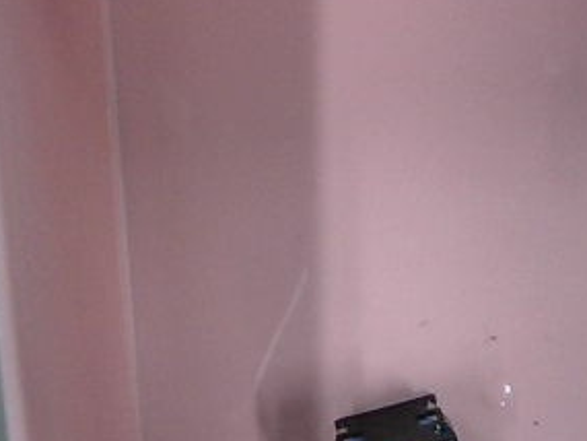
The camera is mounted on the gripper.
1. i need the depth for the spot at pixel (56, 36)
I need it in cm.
Depth: 21.0 centimeters.
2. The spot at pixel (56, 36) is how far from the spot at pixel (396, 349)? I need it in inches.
Straight line: 5.4 inches.
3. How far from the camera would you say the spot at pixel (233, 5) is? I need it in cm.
About 25.4 centimeters from the camera.
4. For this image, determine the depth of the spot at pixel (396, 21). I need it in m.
About 0.258 meters from the camera.
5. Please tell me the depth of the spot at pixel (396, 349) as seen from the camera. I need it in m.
Looks like 0.284 meters.
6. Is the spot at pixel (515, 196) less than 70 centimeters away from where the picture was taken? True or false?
True
